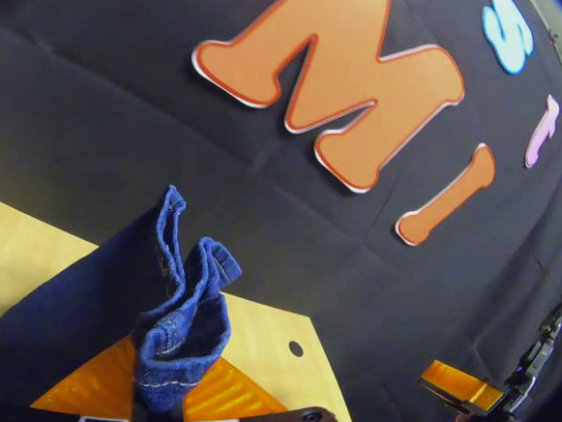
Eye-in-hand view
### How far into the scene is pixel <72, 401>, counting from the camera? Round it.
Approximately 6 centimetres.

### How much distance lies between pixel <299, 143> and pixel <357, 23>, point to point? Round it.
Approximately 23 centimetres.

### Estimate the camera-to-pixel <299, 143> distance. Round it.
48 centimetres or so.

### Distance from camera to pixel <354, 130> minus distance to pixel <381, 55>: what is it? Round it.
Depth difference is 8 centimetres.

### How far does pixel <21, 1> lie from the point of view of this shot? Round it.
Somewhere near 19 centimetres.

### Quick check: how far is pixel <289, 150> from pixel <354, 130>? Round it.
About 11 centimetres.

